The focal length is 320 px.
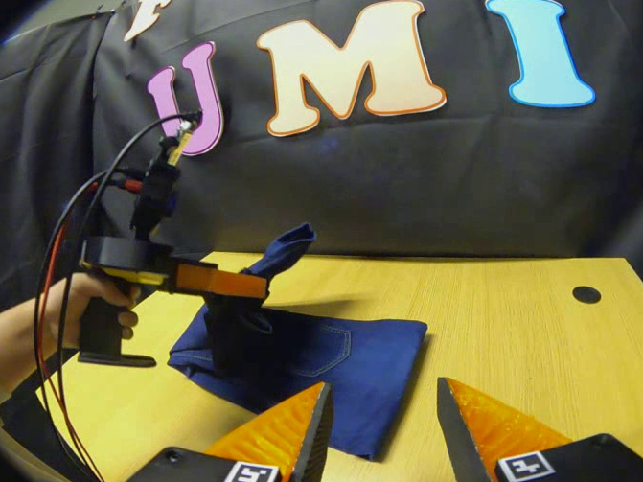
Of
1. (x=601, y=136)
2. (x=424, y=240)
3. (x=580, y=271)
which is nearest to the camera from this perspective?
(x=601, y=136)

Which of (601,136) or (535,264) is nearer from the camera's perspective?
(601,136)

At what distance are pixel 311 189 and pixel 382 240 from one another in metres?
0.204

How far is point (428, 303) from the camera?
1.636ft

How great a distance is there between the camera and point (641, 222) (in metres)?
0.361

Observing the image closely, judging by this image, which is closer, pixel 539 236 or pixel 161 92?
pixel 539 236

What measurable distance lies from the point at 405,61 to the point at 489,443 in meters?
0.602

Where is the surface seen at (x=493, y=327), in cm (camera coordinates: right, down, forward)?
(25.6, 15.0, 39.1)

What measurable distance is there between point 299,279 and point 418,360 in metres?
0.383

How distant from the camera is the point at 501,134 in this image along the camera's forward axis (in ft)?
1.466

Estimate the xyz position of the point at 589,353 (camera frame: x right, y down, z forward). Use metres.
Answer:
(0.355, 0.174, 0.264)

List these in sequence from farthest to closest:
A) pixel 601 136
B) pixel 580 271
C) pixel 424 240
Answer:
pixel 424 240, pixel 580 271, pixel 601 136

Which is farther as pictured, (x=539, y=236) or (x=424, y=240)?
(x=424, y=240)

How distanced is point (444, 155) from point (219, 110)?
52.8 cm

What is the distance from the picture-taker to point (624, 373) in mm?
203

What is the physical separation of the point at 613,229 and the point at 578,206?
0.377ft

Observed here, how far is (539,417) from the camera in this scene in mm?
219

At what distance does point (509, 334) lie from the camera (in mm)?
364

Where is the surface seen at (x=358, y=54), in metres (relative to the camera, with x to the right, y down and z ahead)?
(0.049, -0.405, 0.476)

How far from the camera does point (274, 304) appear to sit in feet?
2.060

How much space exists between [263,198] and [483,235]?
51.9 centimetres

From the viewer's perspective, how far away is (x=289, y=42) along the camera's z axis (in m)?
0.505

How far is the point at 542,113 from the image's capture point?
386mm
